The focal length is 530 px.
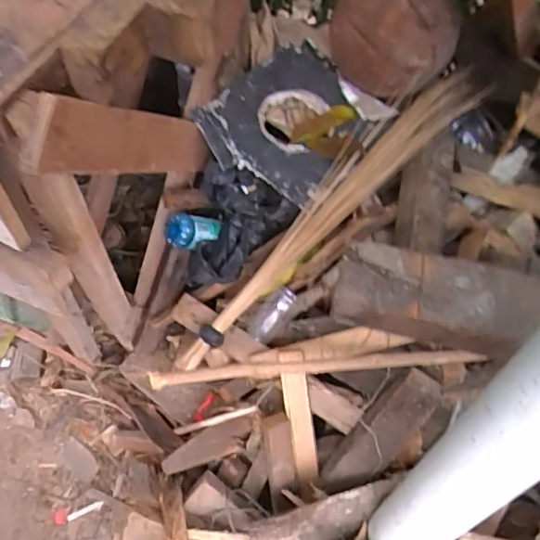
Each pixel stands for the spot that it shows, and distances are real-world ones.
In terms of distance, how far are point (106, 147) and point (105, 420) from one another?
25.10 inches

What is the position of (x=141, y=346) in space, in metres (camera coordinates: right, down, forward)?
(-0.239, 0.143, 0.989)

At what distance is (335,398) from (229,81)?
1.905 ft

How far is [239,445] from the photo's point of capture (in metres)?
0.927

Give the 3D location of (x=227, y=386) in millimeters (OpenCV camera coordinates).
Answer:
(-71, 195, 889)

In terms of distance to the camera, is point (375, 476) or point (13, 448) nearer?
point (375, 476)

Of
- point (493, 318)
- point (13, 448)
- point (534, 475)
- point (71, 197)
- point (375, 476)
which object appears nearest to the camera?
point (534, 475)

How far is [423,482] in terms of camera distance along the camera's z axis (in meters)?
0.611

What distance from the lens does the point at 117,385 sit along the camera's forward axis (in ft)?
3.625

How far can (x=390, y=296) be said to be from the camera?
0.600 m

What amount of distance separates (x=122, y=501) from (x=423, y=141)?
0.849 metres

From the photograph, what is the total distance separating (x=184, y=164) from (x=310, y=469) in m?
0.559

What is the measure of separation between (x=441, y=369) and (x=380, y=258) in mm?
262

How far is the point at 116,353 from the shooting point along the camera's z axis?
1.220m

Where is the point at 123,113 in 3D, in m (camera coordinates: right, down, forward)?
(-0.184, -0.196, 0.667)

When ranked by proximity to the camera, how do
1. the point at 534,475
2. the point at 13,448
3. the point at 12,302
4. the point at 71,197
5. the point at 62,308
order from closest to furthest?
1. the point at 534,475
2. the point at 71,197
3. the point at 62,308
4. the point at 13,448
5. the point at 12,302

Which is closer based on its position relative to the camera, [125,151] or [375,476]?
[125,151]

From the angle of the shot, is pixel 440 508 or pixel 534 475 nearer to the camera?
pixel 534 475

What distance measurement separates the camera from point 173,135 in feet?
2.635

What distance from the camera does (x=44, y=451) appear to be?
109.8 centimetres

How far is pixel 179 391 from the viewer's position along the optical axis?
1030 millimetres

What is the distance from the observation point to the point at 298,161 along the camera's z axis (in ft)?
3.046

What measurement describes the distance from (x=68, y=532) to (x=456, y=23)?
3.828 ft
